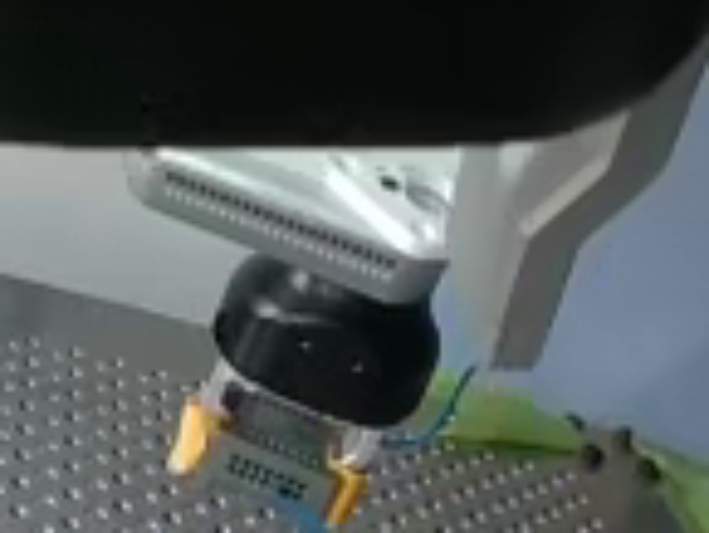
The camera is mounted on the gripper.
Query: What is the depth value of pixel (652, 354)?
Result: 91.2 centimeters.
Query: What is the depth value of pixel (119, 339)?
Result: 69.1 centimeters.
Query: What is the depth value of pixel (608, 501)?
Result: 72.0 centimeters.
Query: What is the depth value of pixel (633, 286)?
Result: 96.4 centimeters.
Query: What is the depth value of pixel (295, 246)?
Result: 41.9 centimeters.
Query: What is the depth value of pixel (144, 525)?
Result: 55.6 centimeters.
